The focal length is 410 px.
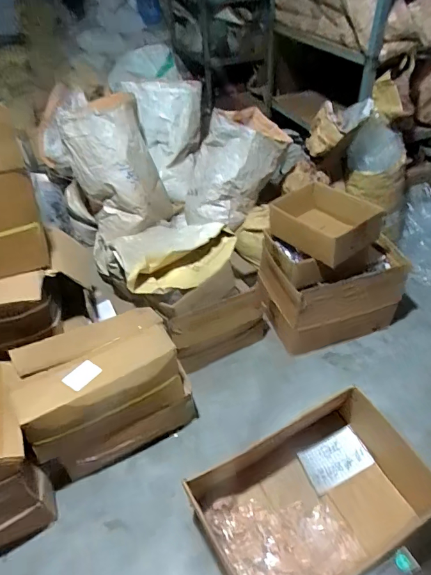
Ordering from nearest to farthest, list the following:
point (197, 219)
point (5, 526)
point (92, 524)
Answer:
point (5, 526), point (92, 524), point (197, 219)

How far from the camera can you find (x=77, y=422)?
3.598 feet

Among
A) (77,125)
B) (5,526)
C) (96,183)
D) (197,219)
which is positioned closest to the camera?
(5,526)

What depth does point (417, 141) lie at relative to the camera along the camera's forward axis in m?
2.047

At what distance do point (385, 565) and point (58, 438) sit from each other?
0.823 meters

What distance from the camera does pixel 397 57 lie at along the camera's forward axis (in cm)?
165.2

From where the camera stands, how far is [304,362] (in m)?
1.585

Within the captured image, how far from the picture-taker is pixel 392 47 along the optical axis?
1.610 metres

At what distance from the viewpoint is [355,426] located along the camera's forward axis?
49.86 inches

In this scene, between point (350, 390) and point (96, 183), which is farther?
point (96, 183)

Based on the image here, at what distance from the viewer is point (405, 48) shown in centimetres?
161.9

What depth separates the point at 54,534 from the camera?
119.9cm

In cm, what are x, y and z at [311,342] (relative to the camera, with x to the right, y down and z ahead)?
(37.2, 21.5, 159.1)

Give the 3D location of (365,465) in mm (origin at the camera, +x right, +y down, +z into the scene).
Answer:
(446, 528, 1214)

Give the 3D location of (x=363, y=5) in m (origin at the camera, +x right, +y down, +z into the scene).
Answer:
(0.597, -1.137, 1.648)

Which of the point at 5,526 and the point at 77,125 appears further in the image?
the point at 77,125

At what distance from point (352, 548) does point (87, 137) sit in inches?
59.36

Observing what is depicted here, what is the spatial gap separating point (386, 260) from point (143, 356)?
0.950m

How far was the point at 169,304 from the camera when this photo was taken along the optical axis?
1.352 meters

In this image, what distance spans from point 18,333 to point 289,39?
1.948 m

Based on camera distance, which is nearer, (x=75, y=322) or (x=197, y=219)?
(x=75, y=322)

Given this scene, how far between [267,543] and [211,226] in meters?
1.019

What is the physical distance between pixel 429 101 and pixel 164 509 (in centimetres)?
202.9
